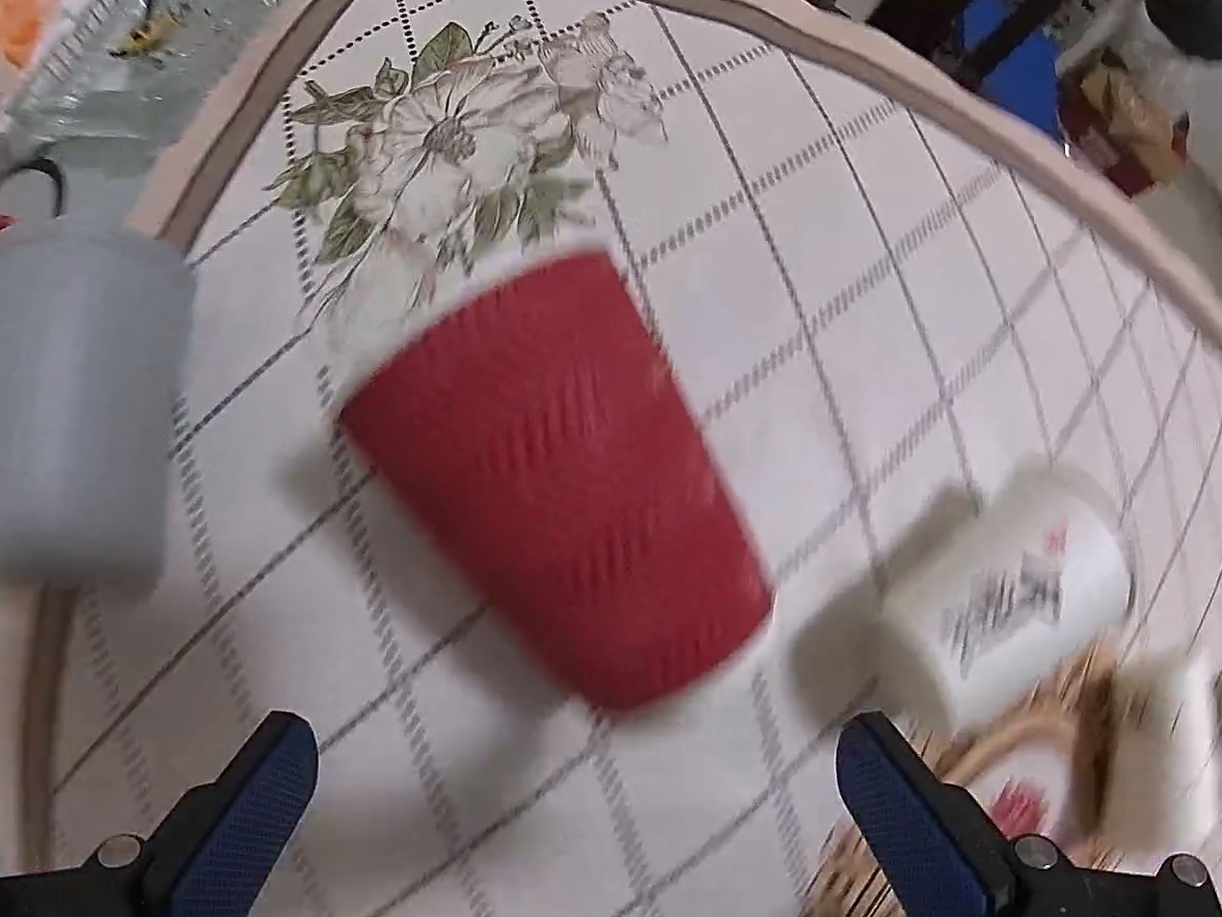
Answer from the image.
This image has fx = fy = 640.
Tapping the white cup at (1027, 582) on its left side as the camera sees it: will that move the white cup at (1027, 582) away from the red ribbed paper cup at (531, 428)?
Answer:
yes
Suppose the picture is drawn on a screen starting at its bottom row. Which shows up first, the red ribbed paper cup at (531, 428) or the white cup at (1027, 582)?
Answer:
the white cup
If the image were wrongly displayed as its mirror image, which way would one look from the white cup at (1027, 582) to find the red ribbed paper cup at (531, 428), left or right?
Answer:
right
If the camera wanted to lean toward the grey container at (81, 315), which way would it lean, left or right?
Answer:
left
